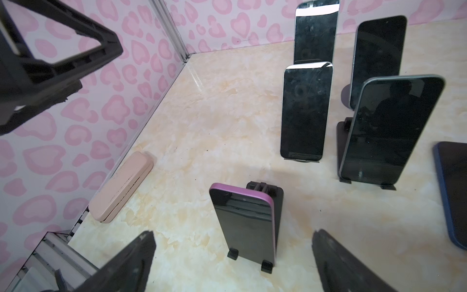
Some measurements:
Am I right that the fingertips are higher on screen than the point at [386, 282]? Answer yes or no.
Yes.

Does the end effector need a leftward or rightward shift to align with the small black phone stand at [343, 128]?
right

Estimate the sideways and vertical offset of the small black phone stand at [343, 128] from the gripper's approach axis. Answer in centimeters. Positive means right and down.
[22.1, 2.7]

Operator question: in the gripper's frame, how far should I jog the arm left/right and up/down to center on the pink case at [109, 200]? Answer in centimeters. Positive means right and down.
[-28.0, 18.6]

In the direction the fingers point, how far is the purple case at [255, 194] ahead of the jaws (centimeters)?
6.1

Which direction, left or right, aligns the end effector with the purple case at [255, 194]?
right

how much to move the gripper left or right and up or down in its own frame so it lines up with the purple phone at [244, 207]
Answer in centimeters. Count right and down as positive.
[1.4, 4.4]

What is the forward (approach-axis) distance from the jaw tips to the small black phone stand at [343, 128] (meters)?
0.237

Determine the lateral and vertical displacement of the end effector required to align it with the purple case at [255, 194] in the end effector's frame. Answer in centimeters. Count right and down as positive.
[2.4, 2.3]

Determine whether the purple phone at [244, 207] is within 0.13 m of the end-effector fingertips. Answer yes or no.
Yes.

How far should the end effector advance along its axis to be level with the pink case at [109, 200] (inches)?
8.9

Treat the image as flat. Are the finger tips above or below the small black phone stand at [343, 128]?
Below.

